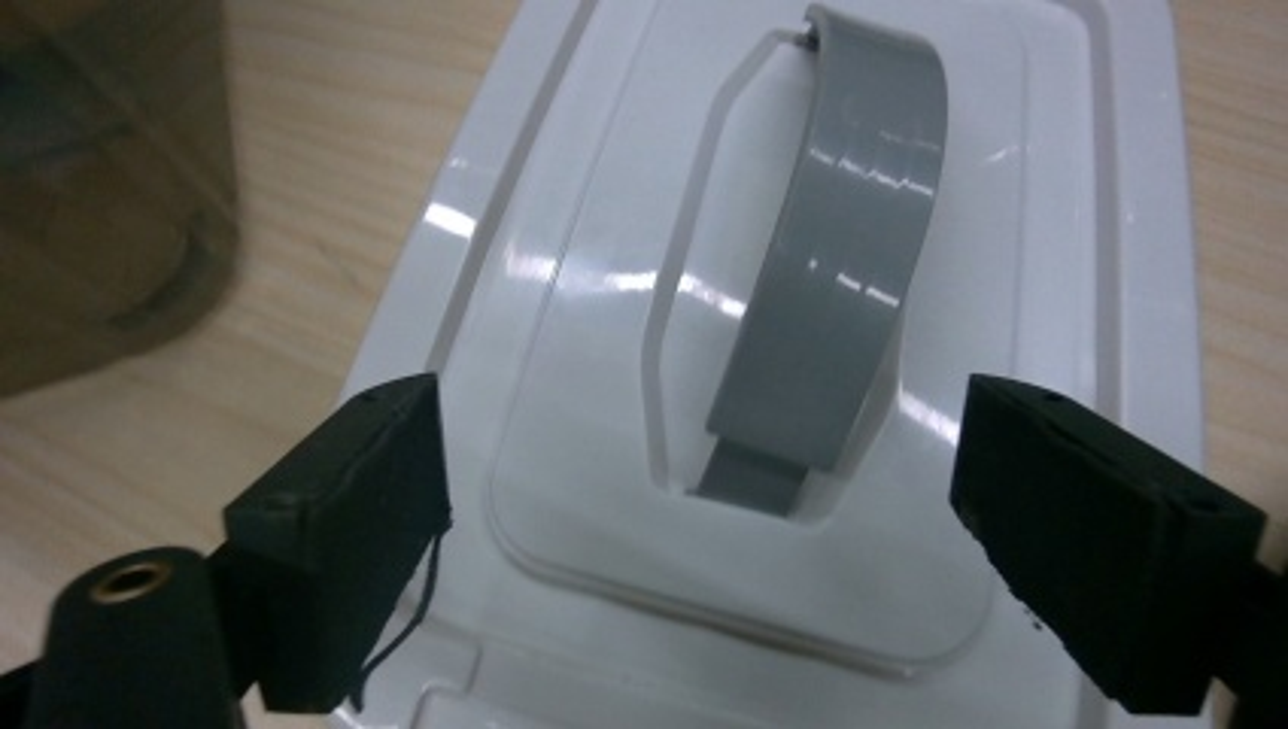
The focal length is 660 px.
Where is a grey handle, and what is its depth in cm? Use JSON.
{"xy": [842, 274], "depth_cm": 11.2}
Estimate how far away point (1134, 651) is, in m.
0.064
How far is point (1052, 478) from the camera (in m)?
0.075
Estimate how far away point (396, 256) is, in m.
0.165
